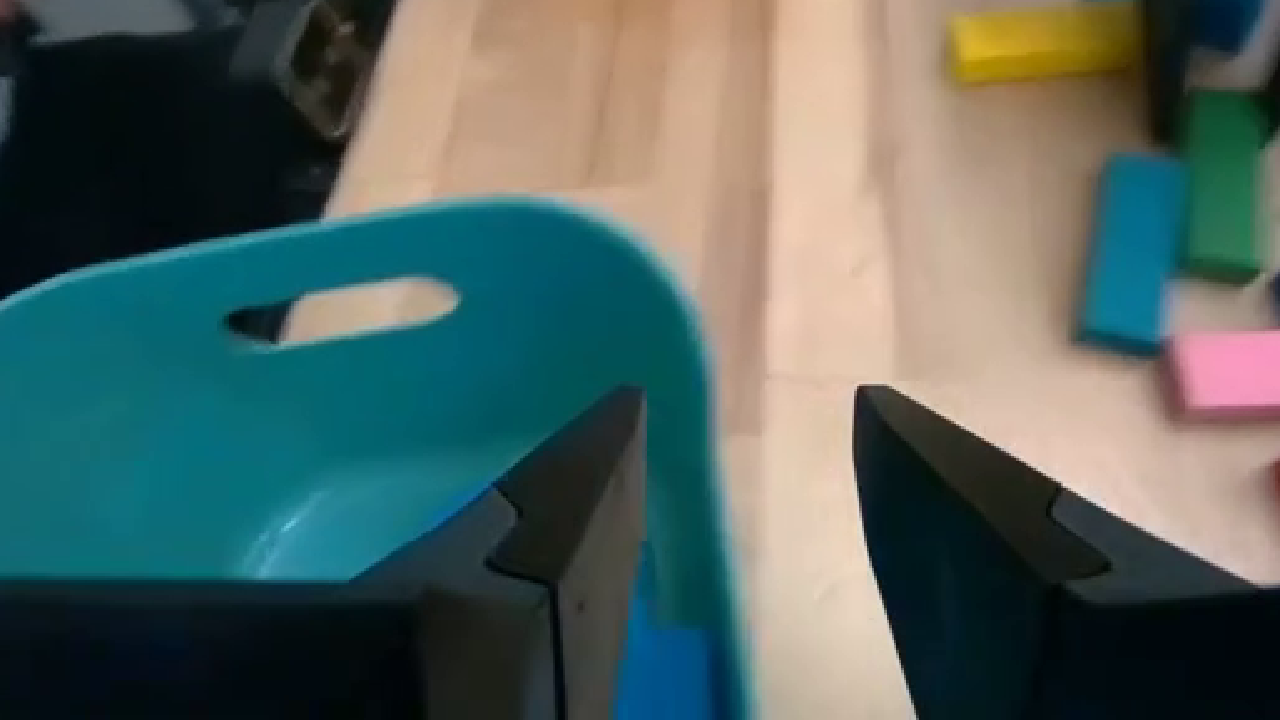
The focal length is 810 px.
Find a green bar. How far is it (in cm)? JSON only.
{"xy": [1223, 133], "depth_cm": 28.1}
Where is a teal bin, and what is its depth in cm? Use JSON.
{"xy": [110, 442], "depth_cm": 21.0}
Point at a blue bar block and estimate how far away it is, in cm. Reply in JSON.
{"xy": [1141, 210], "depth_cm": 27.3}
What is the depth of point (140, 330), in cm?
19.6
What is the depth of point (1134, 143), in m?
0.301
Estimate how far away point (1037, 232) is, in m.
0.289
